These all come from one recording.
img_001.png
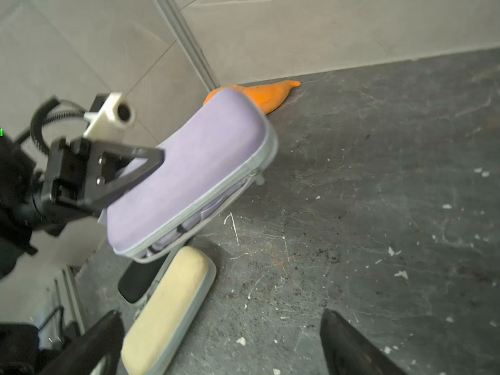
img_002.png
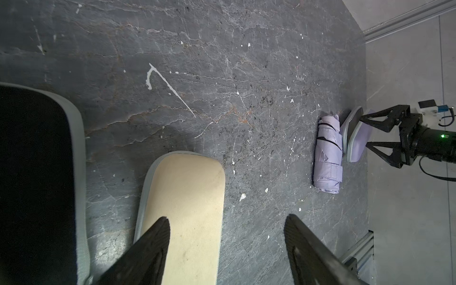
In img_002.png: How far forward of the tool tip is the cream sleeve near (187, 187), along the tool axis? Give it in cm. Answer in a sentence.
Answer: Along the gripper's pointing direction, the cream sleeve near (187, 187) lies ahead of the fingertips by 4.1cm.
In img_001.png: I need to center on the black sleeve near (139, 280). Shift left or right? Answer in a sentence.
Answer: Relative to my fingers, the black sleeve near (139, 280) is on my left.
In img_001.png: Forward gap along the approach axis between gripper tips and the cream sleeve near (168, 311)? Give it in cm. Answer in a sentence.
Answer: Looking down the gripper's axis, the fingertips are behind the cream sleeve near (168, 311) by 14.5cm.
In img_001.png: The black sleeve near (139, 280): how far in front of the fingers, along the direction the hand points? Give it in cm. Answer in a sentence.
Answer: The fingertips would draw level with the black sleeve near (139, 280) after a forward move of 21.2cm.
